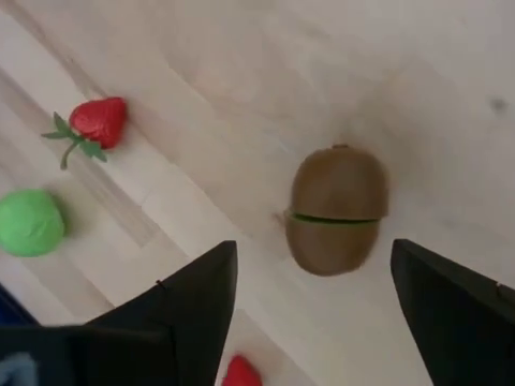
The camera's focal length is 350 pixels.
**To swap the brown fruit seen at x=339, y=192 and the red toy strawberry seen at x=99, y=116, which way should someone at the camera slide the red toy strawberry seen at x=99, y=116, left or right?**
right

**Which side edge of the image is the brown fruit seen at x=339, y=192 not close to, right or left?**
left

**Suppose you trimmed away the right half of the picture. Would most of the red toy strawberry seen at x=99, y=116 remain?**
yes

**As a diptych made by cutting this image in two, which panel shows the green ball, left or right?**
left

